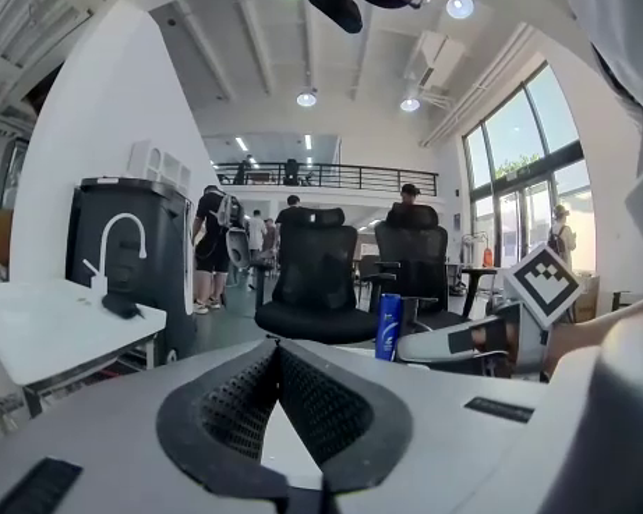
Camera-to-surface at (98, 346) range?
0.31 m.
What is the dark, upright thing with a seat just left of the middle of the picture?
It's a black office chair with a headrest.
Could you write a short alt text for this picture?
A wide-angle view past black gripper fingers shows office chairs and people in a bright, high-ceilinged room with a railed balcony.
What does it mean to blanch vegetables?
Briefly boiling them, then cooling in ice water
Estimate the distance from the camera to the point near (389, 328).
0.56 m.
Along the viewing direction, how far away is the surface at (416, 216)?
1.50 m.
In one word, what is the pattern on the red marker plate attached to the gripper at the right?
Black-and-white
